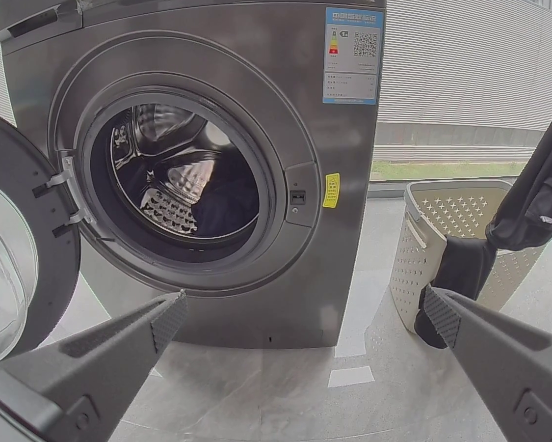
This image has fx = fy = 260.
Prompt: Please identify which of point (84,29) and point (463,118) is nearest the camera.
Response: Point (84,29) is closer.

Prompt: Estimate how far from the lens point (195,40) is.
Response: It's roughly 0.235 m from the lens.

Prompt: Tell me how far it is between point (216,268) and point (313,167).
Response: Around 0.257 m.

Prompt: Tell me the distance from the viewpoint to point (313,167).
Response: Close to 0.327 m.

Prompt: Based on this photo, what's the distance between point (452,35) and point (463,118)?
Response: ~0.416 m

